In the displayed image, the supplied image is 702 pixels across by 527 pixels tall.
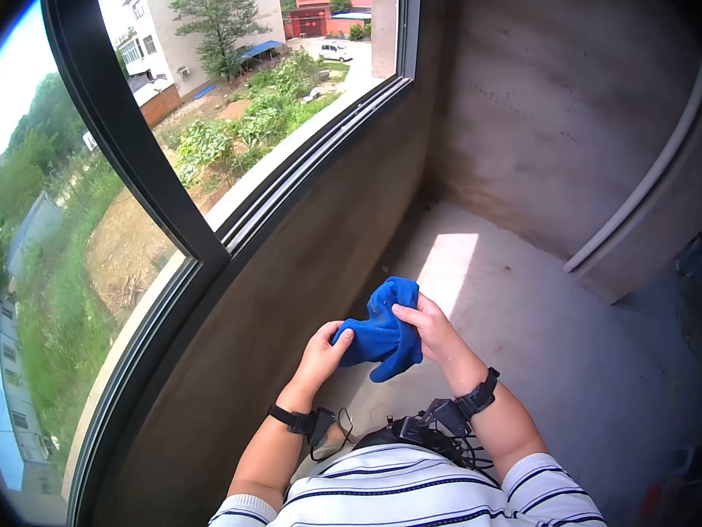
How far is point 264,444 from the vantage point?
0.327 metres

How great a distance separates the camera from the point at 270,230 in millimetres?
556

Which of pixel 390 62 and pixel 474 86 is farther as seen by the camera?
pixel 474 86

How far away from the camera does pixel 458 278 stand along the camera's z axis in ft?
5.298

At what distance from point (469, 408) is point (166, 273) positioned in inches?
25.72

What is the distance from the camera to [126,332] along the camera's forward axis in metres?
0.440

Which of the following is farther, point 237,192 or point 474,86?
point 474,86

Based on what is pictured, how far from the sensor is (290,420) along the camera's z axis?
1.188 ft

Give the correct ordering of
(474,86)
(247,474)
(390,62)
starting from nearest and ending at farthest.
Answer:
(247,474) → (390,62) → (474,86)

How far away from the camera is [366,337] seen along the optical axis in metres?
0.426

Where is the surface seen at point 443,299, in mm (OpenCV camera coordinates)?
(545, 211, 1523)

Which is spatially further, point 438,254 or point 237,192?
point 438,254

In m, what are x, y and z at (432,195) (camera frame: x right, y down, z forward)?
(0.596, -0.504, 1.883)

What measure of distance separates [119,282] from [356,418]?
10.404 m

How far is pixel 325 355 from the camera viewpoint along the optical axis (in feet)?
1.375

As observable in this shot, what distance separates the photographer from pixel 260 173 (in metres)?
0.597

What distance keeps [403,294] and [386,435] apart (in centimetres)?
28.1

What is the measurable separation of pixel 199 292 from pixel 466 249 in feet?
5.493

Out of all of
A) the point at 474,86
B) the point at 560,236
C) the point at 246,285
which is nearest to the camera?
the point at 246,285

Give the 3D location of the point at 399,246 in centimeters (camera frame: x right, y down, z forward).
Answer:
(31.4, -11.1, 173.7)

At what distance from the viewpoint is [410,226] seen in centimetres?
181.1

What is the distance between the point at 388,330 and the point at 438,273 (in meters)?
1.303

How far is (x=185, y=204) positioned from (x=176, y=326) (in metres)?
0.214
